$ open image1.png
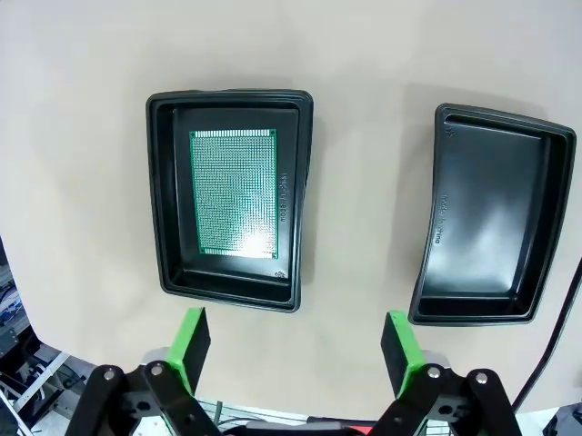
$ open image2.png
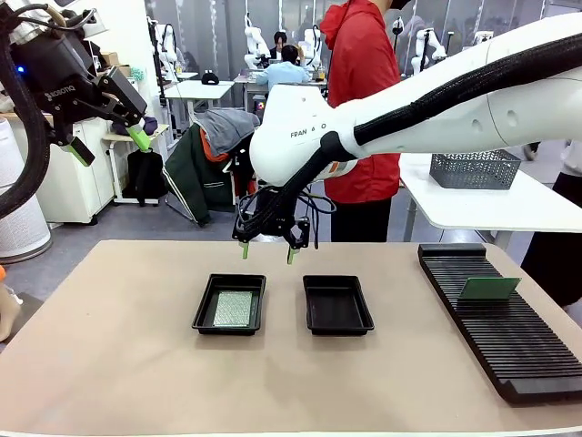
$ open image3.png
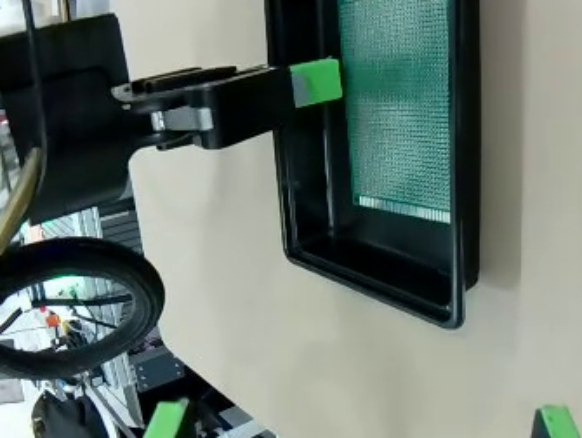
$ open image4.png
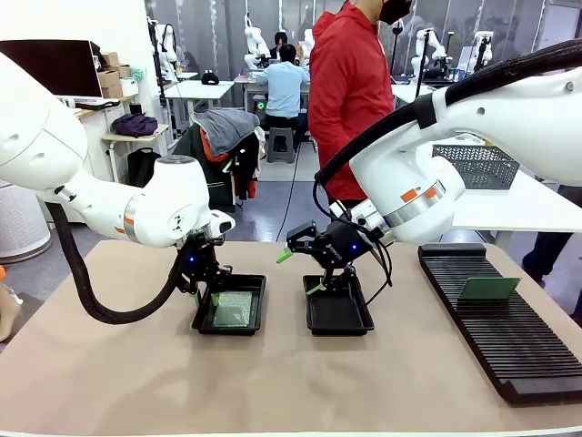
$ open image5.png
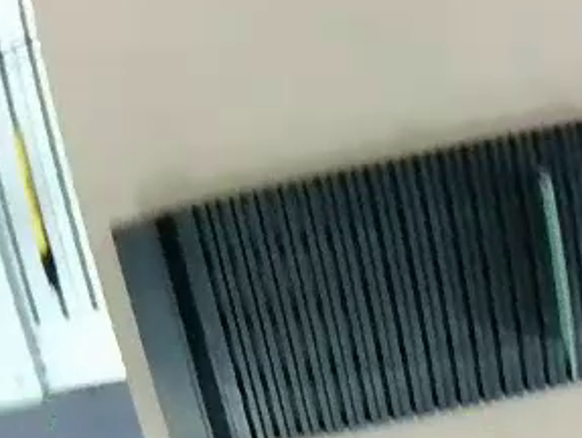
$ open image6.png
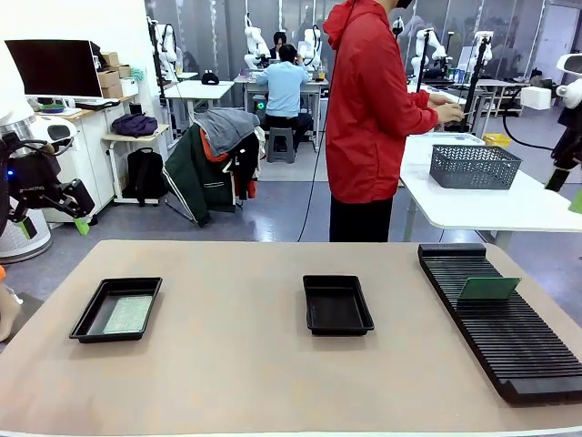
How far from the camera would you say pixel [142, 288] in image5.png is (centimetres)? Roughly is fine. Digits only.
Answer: 44
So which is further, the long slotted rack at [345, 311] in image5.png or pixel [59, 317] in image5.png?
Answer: pixel [59, 317] in image5.png
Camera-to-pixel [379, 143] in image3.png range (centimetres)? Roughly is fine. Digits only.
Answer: 33
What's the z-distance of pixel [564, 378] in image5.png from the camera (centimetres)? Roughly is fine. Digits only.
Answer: 47
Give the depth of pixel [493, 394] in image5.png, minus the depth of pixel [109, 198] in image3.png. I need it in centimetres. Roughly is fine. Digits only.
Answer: 18
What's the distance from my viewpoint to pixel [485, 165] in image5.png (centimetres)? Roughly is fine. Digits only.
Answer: 45
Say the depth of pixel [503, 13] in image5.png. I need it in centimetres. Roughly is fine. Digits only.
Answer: 46
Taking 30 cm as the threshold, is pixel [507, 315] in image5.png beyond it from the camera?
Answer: Yep.
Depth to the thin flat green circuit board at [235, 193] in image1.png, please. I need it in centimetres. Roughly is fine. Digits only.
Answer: 29
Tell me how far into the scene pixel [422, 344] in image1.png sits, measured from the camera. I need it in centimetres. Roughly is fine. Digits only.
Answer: 32
